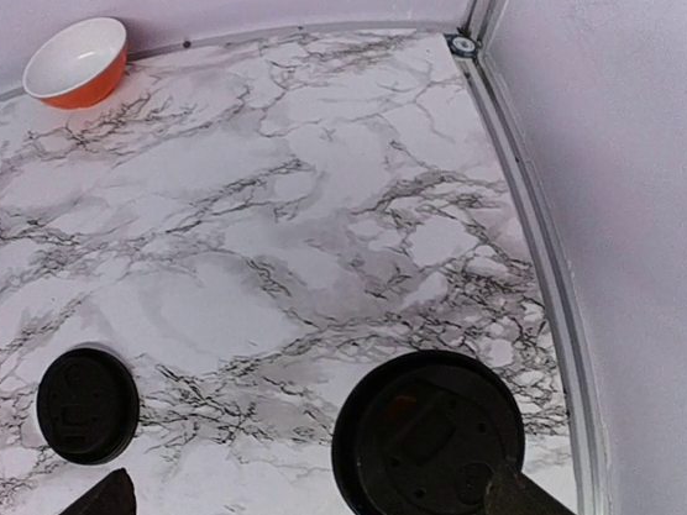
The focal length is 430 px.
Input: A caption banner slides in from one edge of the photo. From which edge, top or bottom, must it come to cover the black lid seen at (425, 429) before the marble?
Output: bottom
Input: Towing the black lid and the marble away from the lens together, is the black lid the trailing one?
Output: yes
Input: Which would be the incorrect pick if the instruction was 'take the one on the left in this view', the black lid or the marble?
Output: the black lid
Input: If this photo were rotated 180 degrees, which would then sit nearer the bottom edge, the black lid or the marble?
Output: the marble
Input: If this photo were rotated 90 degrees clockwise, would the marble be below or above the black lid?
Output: above
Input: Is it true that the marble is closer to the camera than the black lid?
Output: no
